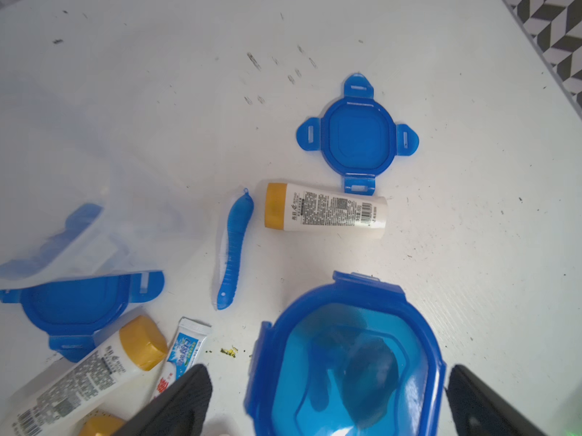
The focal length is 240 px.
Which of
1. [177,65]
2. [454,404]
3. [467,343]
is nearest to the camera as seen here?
[454,404]

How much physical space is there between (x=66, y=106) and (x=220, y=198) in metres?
0.166

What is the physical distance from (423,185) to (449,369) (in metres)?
0.185

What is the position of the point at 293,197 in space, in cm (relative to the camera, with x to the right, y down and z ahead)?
(0.4, -1.7, 23.1)

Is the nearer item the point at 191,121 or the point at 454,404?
the point at 454,404

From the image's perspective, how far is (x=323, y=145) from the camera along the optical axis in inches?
10.07

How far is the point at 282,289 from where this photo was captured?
9.50 inches

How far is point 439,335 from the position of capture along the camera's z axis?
23.5 centimetres

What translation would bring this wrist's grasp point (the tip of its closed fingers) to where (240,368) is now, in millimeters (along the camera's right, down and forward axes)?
(-57, 78, 139)

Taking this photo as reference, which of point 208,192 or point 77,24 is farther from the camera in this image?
point 77,24

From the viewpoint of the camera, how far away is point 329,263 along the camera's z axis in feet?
0.805

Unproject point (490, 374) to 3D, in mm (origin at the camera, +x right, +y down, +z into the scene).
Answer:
(213, 157, 230)

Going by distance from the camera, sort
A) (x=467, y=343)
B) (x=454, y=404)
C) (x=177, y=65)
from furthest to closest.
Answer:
(x=177, y=65)
(x=467, y=343)
(x=454, y=404)

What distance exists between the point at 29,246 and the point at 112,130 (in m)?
0.120

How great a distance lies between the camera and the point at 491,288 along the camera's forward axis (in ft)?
0.799

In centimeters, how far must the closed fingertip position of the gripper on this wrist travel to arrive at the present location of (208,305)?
17.3

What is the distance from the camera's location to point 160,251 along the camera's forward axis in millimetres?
245

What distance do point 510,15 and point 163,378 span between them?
1.783ft

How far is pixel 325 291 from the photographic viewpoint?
107 millimetres

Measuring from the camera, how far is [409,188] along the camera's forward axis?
259 millimetres

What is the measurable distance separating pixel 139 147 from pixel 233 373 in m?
0.224

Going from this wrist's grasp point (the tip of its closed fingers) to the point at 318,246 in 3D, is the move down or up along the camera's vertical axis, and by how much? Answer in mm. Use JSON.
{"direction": "up", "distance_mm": 28}

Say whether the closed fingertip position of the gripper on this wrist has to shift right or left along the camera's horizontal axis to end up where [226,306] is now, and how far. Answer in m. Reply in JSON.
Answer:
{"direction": "left", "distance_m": 0.069}

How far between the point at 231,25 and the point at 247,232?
8.33 inches

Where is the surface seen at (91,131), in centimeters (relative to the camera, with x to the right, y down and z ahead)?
(-19.0, -7.6, 26.4)

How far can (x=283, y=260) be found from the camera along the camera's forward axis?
246mm
